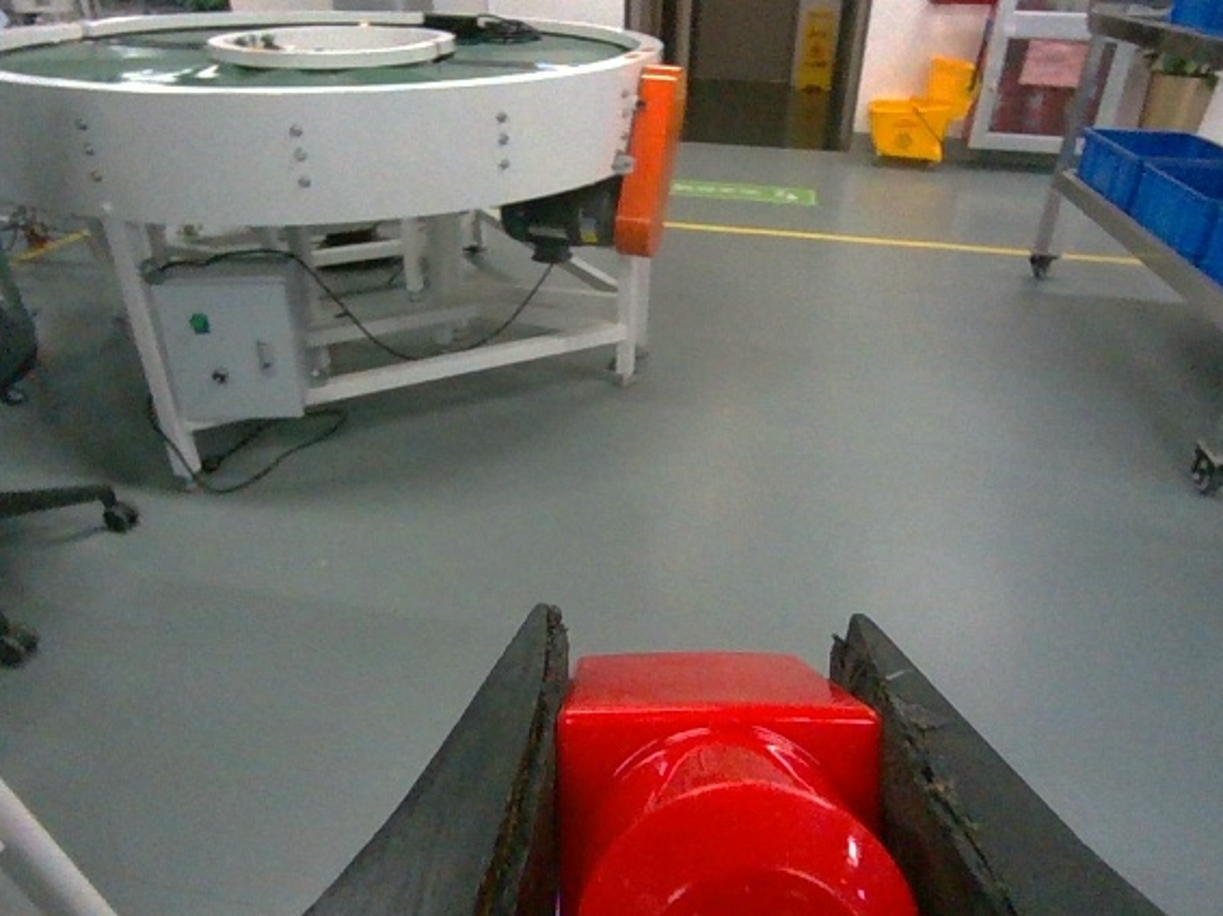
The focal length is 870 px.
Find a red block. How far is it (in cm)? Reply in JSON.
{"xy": [720, 809], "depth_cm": 6.6}
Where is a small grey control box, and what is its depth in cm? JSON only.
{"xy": [232, 314], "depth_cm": 175.1}
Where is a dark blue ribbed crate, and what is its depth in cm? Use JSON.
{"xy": [1183, 195], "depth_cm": 228.6}
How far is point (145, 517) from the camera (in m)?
1.863
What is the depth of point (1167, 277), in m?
2.262
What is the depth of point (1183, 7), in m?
2.636
